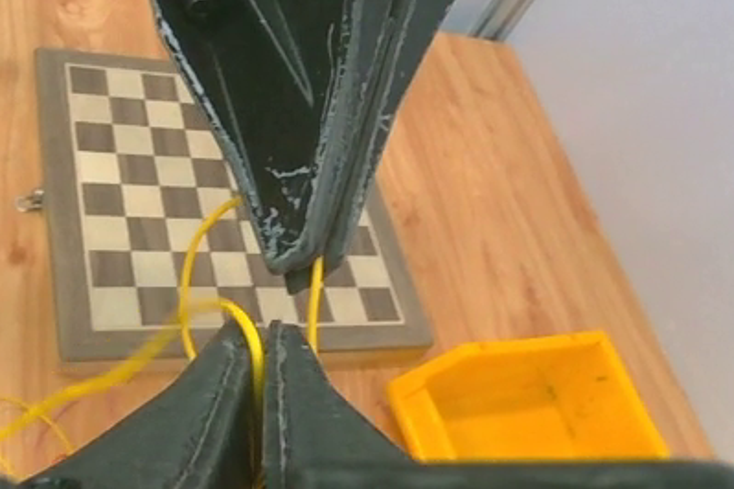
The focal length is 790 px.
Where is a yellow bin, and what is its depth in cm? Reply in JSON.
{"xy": [521, 399], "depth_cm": 64.6}
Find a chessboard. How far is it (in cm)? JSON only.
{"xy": [137, 166], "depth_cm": 61.6}
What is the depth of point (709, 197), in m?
0.72
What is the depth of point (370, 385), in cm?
60.9
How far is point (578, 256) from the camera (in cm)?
79.4
